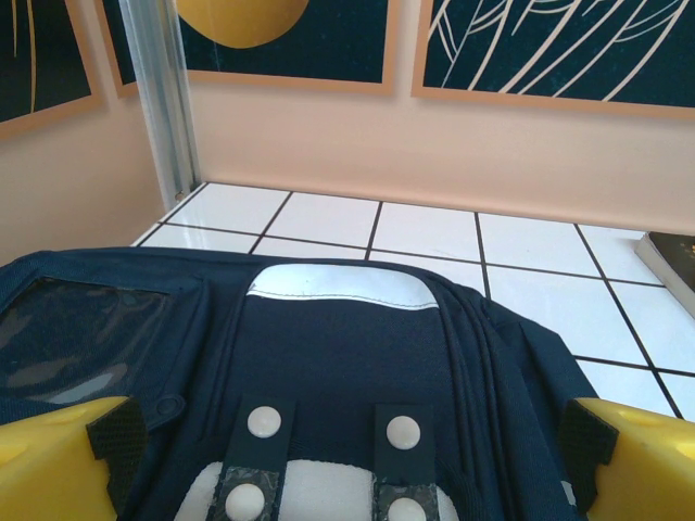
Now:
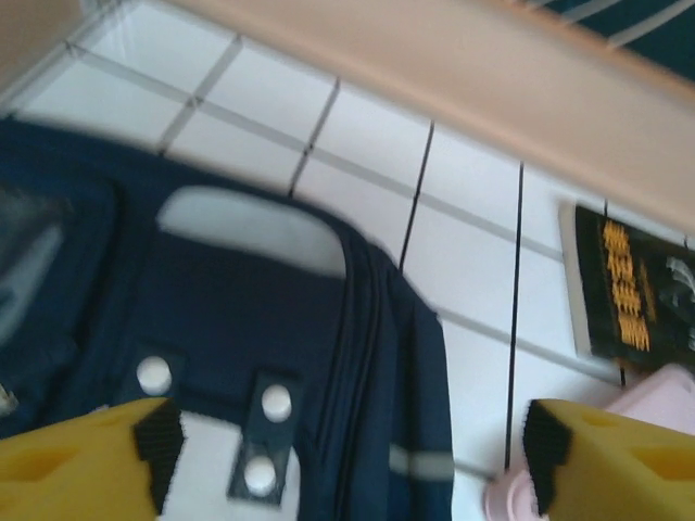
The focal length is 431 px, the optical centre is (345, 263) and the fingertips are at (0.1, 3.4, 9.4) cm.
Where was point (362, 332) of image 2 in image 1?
[475, 356]
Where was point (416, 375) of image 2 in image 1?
[553, 387]
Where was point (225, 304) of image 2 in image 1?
[325, 348]
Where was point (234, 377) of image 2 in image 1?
[350, 416]
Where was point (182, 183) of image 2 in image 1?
[266, 265]
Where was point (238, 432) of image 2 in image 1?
[369, 476]
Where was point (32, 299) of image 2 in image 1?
[140, 371]
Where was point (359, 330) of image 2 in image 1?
[471, 354]
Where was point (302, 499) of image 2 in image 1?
out of view
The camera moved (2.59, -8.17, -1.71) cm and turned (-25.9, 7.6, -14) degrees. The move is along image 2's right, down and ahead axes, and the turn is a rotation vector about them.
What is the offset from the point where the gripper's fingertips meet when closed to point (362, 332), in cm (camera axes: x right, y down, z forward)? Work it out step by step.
Match in image 1: (475, 356)
Lens distortion: small
With the camera's turn undone = (475, 356) rotated by (25.9, -7.6, 14) degrees = (412, 181)
Parallax in y = 181 - 332 = -151 px
Pixels from centre = 181 - 263 = -82 px
Depth = (focal length * move down - pixels from centre * move ahead) / parallax = (431 * (-8.17) - (-82) * (-1.71)) / (-151) = (-3521.27 - 140.22) / (-151) = -3661.49 / (-151) = 24.2 cm
Right of the camera = (x - centre x) * depth / focal length = (362 - 345) * 24.2 / 431 = 1.0 cm
Down from the camera = (y - centre y) * depth / focal length = (332 - 263) * 24.2 / 431 = 3.9 cm
From the fingertips = (right, down, depth) - fingertips = (1.0, 3.9, 24.2) - (0.1, 3.4, 9.4) = (0.9, 0.5, 14.8) cm
Would the fingertips close on that exact spot? no
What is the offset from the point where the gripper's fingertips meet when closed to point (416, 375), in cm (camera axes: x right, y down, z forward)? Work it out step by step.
Match in image 1: (553, 387)
Lens distortion: small
With the camera's turn undone = (553, 387) rotated by (25.9, -7.6, 14) degrees = (469, 225)
Parallax in y = 225 - 375 = -150 px
Pixels from centre = 225 - 263 = -38 px
Depth = (focal length * move down - pixels from centre * move ahead) / parallax = (431 * (-8.17) - (-38) * (-1.71)) / (-150) = (-3521.27 - 64.98) / (-150) = -3586.25 / (-150) = 23.9 cm
Right of the camera = (x - centre x) * depth / focal length = (416 - 345) * 23.9 / 431 = 3.9 cm
Down from the camera = (y - centre y) * depth / focal length = (375 - 263) * 23.9 / 431 = 6.2 cm
From the fingertips = (right, down, depth) - fingertips = (3.9, 6.2, 23.9) - (0.1, 3.4, 9.4) = (3.8, 2.8, 14.5) cm
Would the fingertips close on that exact spot? no
